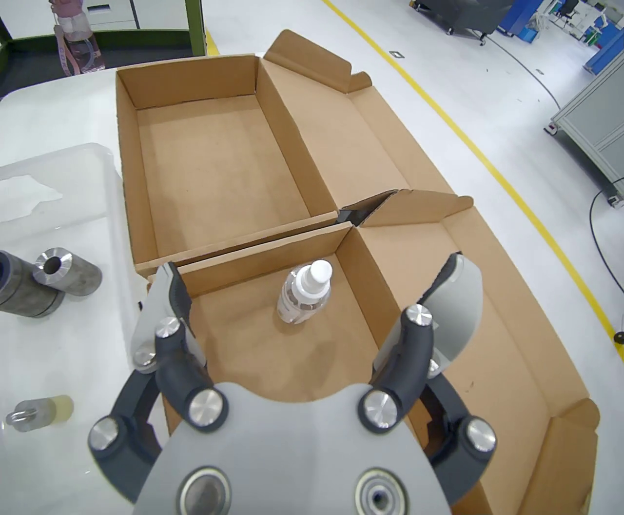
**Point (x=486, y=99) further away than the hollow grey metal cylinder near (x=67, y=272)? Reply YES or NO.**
YES

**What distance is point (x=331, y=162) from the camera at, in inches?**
12.0 inches.

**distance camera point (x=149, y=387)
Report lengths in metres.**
It's roughly 0.079 metres from the lens.

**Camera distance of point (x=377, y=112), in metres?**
It's roughly 0.463 metres from the lens.

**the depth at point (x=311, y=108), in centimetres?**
Roughly 35.9 centimetres.

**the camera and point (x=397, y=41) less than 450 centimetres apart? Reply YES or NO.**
YES

